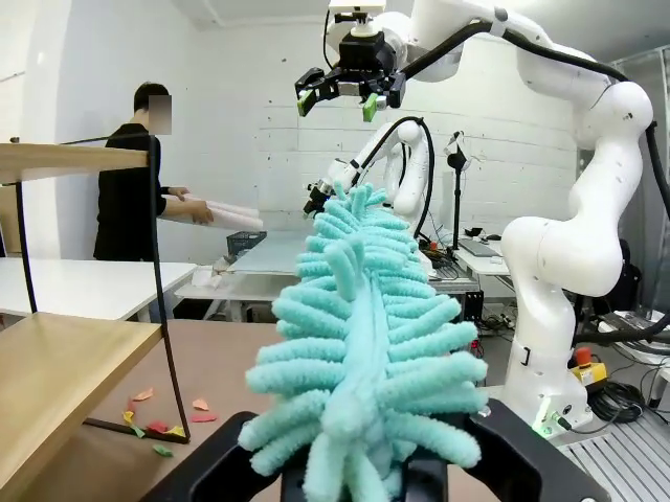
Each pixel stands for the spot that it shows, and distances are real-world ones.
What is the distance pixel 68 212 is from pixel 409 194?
64.47 inches

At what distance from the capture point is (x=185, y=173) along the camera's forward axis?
117.17 inches

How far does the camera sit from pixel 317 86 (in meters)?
0.44

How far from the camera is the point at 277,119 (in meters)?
3.06

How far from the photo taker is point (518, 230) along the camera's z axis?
589 mm

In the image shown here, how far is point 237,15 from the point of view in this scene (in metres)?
2.74

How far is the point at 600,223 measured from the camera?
0.47 meters

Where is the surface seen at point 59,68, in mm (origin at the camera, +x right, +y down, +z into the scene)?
(-1308, -931, 1204)

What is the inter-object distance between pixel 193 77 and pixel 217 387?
3259 mm

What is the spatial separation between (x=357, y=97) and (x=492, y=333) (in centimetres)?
228.2

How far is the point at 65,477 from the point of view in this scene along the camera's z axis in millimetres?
301

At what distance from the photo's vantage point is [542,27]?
2.44 m

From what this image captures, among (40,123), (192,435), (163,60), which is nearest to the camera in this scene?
(192,435)

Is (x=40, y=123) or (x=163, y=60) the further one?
(x=163, y=60)

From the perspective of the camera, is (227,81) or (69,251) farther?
(227,81)

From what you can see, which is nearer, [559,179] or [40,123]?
[40,123]

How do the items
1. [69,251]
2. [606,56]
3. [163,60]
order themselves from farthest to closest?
[606,56]
[163,60]
[69,251]

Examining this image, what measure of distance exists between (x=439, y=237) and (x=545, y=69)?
2.02m

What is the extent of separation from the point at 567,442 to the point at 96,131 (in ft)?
7.61

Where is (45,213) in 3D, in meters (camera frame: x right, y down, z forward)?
(-1.385, -0.263, 1.364)

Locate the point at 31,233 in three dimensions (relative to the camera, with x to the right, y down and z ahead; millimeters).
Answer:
(-1494, -176, 1376)

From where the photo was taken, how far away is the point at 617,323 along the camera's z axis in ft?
2.69

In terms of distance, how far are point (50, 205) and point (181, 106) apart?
1.78 metres
